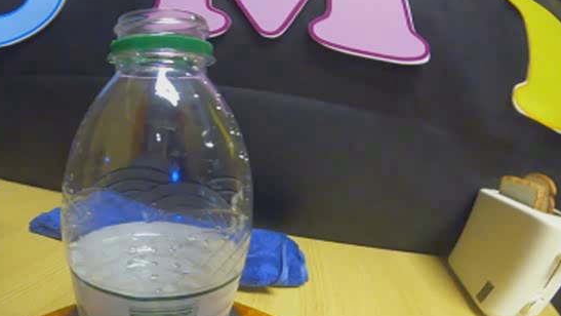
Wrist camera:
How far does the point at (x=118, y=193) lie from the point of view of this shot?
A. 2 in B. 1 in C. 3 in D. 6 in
C. 3 in

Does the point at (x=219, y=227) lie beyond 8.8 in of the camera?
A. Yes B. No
B. No

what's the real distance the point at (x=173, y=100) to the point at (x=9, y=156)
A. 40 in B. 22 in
B. 22 in

